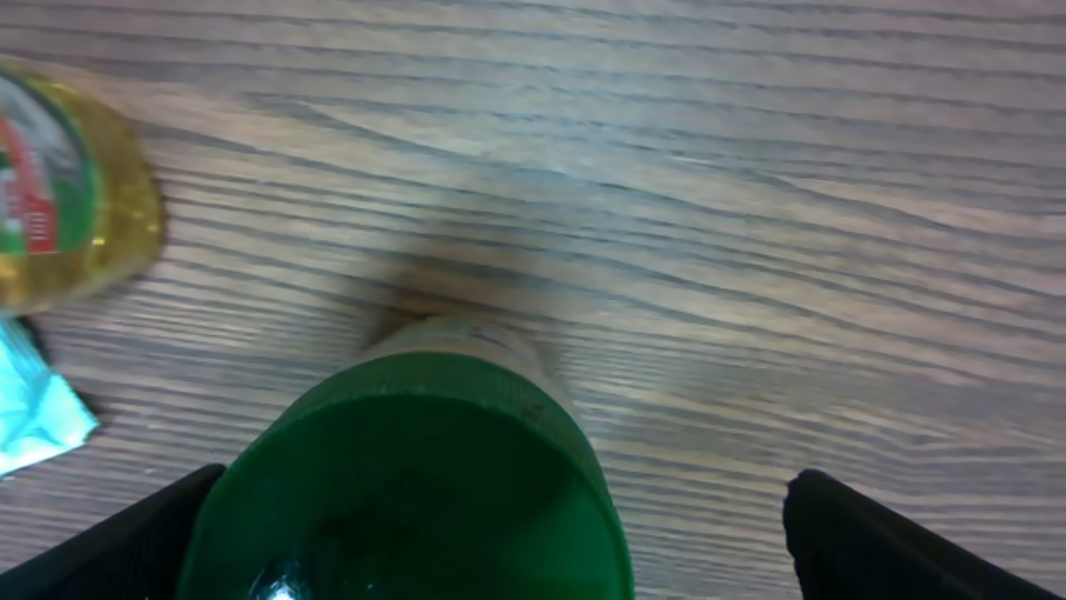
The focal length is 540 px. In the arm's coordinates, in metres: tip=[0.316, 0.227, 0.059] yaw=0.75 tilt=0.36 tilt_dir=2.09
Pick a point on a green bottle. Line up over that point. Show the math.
Green bottle: pixel (417, 490)
Spot straight below the gripper: (527, 495)
Offset right in the picture ≈ -0.017 m
Offset up in the picture ≈ 0.011 m
Picture right, in the arm's axes = (cos(yaw), sin(yaw)) = (cos(0.75), sin(0.75)) = (0.732, 0.682)
Picture up, in the arm's axes = (-sin(yaw), cos(yaw)) = (-0.682, 0.732)
Move = offset right * picture right + offset up * picture up = -0.017 * (0.732, 0.682) + 0.011 * (-0.682, 0.732) = (-0.020, -0.004) m
New position = tip + move = (0.316, 0.227) + (-0.020, -0.004) = (0.296, 0.223) m
Distance to move = sqrt((-0.020)^2 + (-0.004)^2) = 0.02040 m
Already lined up (within 0.02 m)? 0.02040 >= 0.02, so no
